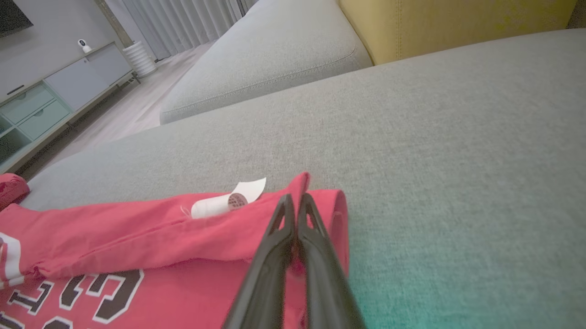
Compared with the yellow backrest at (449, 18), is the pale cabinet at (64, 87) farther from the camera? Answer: yes
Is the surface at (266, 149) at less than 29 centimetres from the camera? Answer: yes
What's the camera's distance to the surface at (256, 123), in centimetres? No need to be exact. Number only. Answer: 26
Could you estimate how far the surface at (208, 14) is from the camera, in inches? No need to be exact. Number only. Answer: 122
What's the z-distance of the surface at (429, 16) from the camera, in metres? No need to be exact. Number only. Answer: 0.35
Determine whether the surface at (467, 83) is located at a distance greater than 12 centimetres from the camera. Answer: yes
